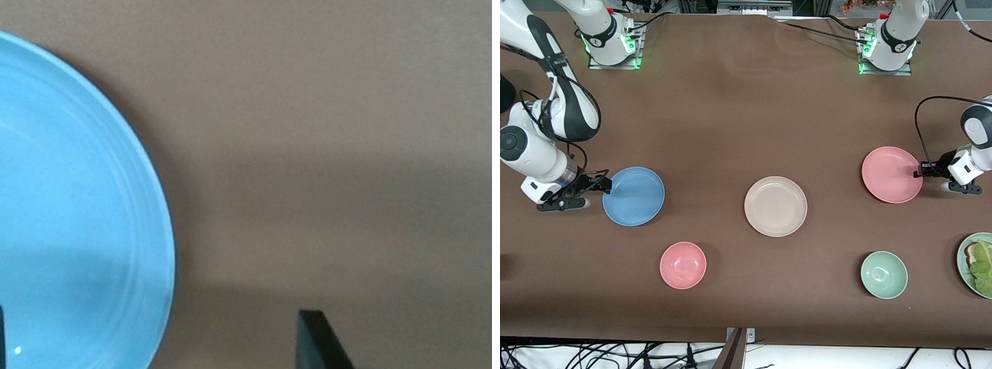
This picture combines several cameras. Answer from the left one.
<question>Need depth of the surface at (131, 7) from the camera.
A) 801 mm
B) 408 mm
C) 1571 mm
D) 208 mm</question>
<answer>D</answer>
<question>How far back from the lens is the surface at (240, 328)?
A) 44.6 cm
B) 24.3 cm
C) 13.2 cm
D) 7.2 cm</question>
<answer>B</answer>
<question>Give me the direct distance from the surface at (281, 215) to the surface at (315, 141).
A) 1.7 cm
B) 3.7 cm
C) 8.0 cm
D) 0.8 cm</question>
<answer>B</answer>
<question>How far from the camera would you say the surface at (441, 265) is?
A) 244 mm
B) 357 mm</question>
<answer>A</answer>
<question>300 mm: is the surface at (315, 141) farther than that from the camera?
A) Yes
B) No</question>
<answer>B</answer>
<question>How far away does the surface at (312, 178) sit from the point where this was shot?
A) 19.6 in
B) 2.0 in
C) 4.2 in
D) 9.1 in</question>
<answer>D</answer>
